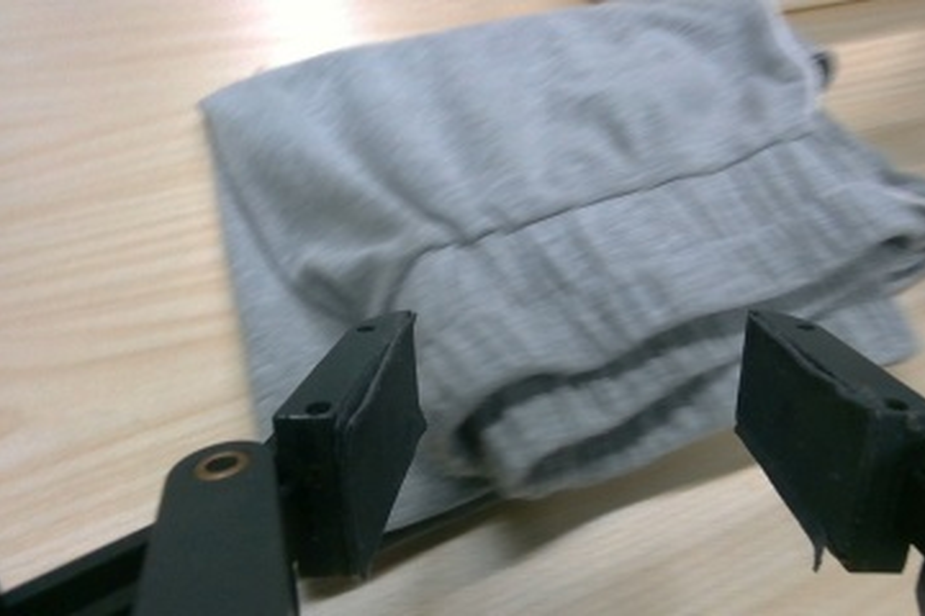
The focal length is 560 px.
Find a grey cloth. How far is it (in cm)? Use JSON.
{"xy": [576, 180], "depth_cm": 15.3}
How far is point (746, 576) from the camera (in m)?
0.132
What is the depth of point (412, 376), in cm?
9.2
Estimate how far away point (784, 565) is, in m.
0.134
